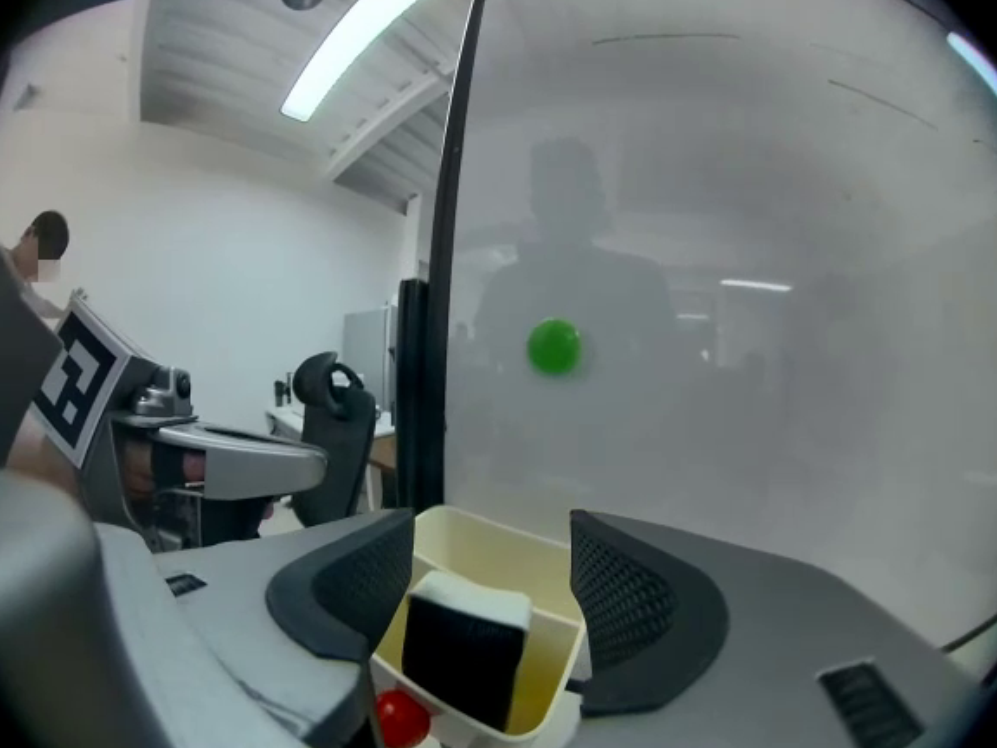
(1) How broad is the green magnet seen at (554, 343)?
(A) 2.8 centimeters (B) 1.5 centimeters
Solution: A
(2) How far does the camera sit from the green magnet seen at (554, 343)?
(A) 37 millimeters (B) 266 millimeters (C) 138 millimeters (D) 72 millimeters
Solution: C
